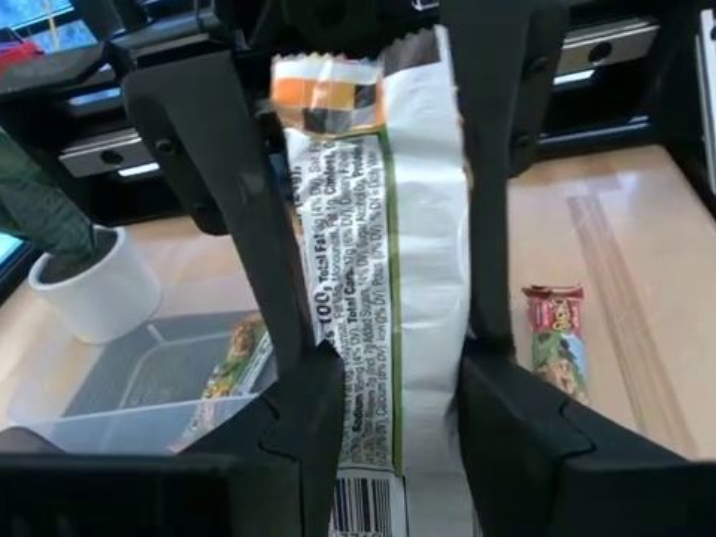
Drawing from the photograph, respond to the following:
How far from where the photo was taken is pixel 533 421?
0.218 feet

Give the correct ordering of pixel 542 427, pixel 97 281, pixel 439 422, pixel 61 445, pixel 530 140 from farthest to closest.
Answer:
pixel 97 281 > pixel 61 445 > pixel 530 140 > pixel 439 422 > pixel 542 427

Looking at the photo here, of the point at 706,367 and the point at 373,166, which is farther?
the point at 706,367

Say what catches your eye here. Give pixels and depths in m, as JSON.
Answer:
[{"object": "granola bar", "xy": [372, 255], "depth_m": 0.091}]

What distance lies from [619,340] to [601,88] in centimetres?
20.6

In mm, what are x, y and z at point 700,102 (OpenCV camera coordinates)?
(269, -131, 393)

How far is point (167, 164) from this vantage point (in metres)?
0.131

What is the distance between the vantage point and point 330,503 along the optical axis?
8.6 centimetres

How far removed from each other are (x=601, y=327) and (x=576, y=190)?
0.163 meters

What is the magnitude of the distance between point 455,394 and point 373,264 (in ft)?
0.095

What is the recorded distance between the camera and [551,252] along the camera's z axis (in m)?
0.390

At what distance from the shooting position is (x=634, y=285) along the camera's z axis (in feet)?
1.129

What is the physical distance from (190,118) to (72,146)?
51 mm

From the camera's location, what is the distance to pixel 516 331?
1.110 feet

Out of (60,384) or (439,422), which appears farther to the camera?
(60,384)

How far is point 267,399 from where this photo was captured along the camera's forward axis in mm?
73

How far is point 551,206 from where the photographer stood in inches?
17.04

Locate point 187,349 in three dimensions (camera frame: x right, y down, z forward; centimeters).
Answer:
(-14.6, 7.0, 40.5)
